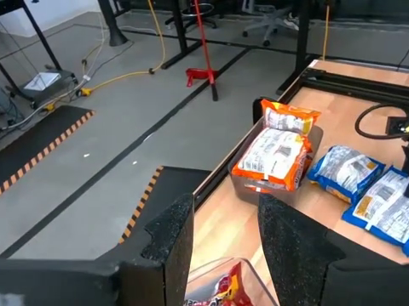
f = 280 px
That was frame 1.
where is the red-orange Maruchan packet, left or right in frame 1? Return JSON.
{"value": "right"}
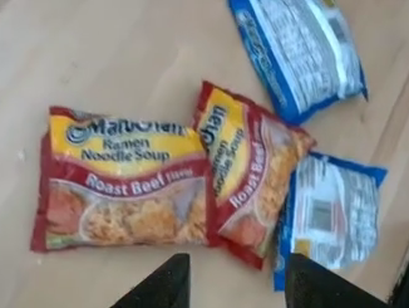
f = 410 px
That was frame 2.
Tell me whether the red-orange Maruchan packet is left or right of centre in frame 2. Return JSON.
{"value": "left"}
